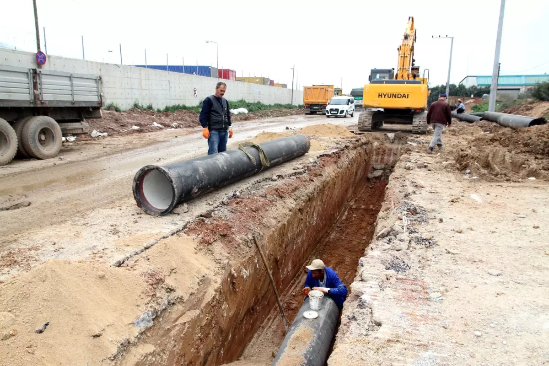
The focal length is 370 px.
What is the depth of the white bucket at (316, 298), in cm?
439.5
